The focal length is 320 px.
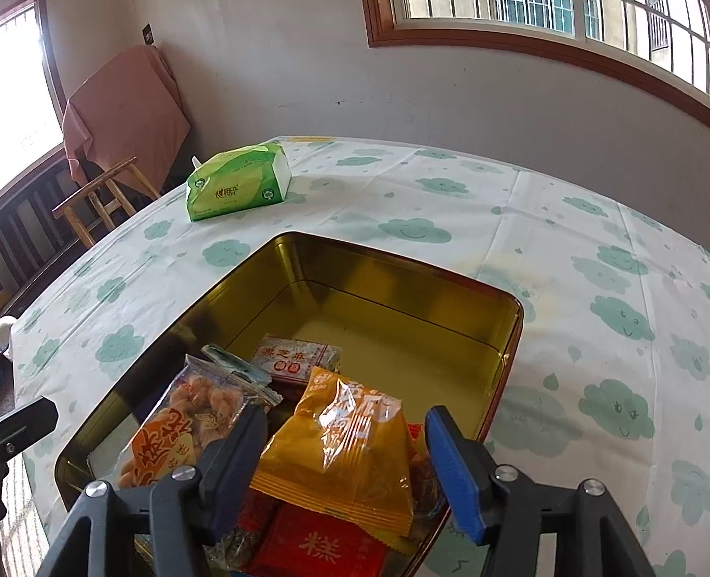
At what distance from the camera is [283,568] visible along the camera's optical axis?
9.0cm

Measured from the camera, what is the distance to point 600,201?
1.154 feet

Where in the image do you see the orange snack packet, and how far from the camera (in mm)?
(345, 448), 109 mm

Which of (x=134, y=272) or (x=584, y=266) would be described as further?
(x=134, y=272)

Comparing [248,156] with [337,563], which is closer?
[337,563]

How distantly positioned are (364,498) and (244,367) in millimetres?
97

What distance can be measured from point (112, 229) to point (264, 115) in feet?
3.278

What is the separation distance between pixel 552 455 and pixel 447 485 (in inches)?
4.08

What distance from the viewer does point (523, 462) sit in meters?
0.136

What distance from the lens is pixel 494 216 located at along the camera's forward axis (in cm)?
31.8

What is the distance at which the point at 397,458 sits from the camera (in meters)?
0.107

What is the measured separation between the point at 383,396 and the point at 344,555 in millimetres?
73

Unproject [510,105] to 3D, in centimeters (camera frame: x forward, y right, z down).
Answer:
(85.6, 52.2, -63.1)

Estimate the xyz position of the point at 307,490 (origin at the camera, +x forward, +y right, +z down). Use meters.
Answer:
(0.103, -0.018, 0.077)

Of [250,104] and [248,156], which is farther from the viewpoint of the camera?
[250,104]

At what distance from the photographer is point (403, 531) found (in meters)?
0.094

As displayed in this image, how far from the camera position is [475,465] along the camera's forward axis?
0.073 m

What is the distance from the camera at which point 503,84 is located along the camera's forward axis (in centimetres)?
82.5
